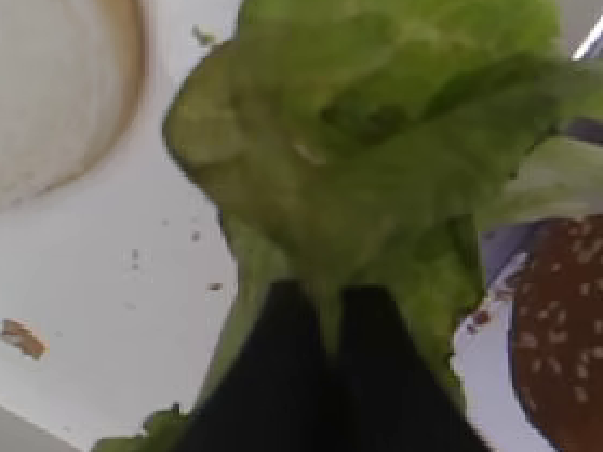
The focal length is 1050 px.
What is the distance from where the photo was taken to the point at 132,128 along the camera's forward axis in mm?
260

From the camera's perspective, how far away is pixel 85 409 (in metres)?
0.30

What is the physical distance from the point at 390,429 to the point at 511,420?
0.684 feet

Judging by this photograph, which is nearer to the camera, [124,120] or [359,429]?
[359,429]

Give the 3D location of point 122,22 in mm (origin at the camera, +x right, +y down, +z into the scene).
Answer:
(-41, -46, 239)

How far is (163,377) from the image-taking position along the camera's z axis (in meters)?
0.29

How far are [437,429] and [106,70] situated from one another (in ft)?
0.57

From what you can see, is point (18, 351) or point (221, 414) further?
point (18, 351)

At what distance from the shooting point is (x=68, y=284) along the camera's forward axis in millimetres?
284

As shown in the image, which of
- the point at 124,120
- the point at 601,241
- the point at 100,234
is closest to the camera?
the point at 601,241

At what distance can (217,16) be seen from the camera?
0.811 feet

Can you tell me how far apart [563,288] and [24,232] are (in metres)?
0.14

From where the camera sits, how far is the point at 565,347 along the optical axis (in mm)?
193

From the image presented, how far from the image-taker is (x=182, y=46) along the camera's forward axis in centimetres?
25.1

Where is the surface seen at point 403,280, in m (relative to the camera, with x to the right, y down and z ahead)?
(0.012, 0.006, 0.121)

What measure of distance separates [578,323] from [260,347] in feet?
0.34

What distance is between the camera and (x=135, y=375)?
0.29 meters

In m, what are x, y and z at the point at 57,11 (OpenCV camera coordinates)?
(-0.055, -0.048, 0.237)

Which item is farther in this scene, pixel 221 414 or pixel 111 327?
pixel 111 327

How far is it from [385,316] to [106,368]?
19.6 cm

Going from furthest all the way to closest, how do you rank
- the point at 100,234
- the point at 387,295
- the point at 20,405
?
the point at 20,405 > the point at 100,234 > the point at 387,295

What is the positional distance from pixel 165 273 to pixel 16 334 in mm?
46

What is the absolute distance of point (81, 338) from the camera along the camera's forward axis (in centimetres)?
29.0
